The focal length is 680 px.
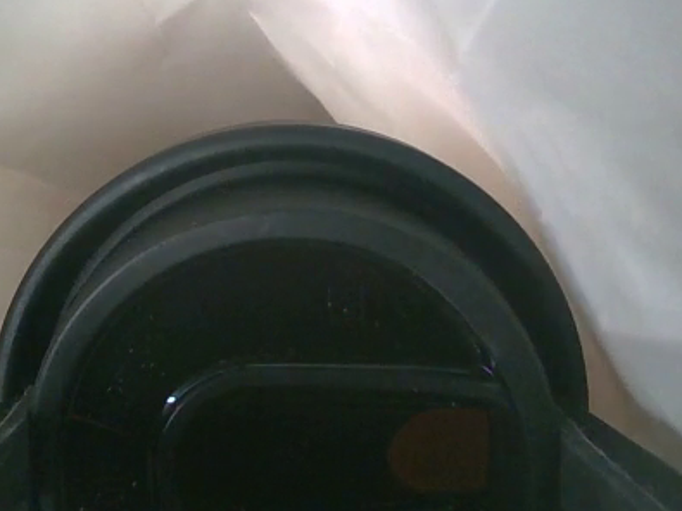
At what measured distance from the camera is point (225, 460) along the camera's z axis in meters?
0.088

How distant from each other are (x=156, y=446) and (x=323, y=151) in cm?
4.4

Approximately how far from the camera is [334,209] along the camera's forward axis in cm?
8.0

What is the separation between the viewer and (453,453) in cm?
9.0

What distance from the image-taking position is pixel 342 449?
8.9 cm

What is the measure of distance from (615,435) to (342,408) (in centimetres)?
3.1

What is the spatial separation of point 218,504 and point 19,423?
2.7 cm

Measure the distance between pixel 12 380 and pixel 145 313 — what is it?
2.7cm

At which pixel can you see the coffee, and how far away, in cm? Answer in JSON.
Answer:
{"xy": [290, 461], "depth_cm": 8.9}

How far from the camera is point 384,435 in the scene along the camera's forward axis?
0.089m

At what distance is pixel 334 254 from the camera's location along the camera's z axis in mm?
83

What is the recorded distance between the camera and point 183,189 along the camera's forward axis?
90mm

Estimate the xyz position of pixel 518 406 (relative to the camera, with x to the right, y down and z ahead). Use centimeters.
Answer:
(2.1, 1.8, 8.6)

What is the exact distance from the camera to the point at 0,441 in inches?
2.97

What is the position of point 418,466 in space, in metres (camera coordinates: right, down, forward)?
(0.010, 0.027, 0.090)
